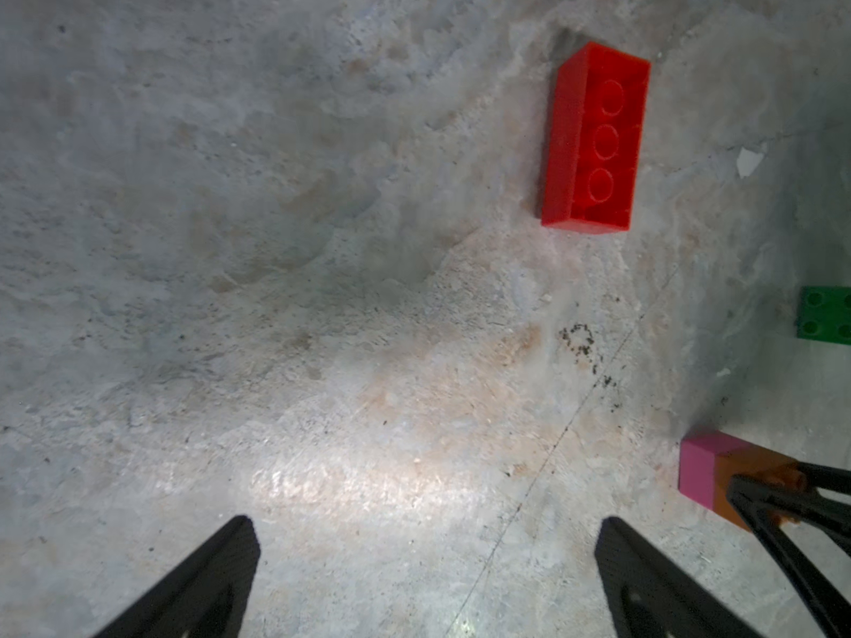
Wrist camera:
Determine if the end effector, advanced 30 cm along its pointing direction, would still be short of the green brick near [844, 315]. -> no
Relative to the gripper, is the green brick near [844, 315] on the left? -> no
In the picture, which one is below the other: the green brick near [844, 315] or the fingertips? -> the fingertips
